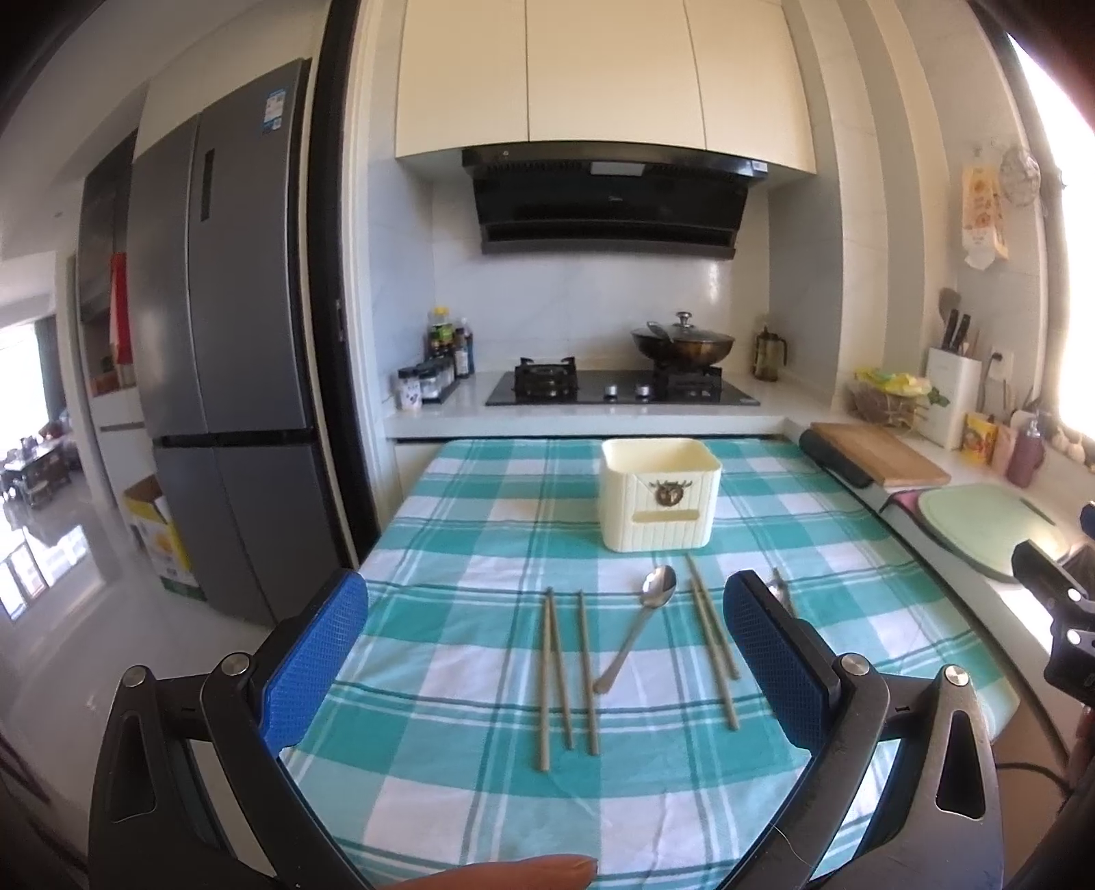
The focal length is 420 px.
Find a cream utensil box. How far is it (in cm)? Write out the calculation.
Position in the image: (659, 486)
Edges: (599, 494), (717, 494)
Size in the image = 717 − 599 = 118 px
True size ≈ 16.5 cm
Depth = focal length × true size ÷ size in the image = 420 × 16.5 ÷ 118 = 58.7 cm
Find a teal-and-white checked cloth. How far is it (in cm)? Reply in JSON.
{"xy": [416, 758], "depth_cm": 28.4}
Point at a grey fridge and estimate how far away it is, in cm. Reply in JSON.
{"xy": [214, 270], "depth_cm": 81.5}
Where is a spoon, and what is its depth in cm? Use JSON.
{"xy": [659, 585], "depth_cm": 48.5}
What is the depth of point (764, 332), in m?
1.326
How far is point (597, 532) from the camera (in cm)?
63.3
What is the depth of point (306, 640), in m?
0.077
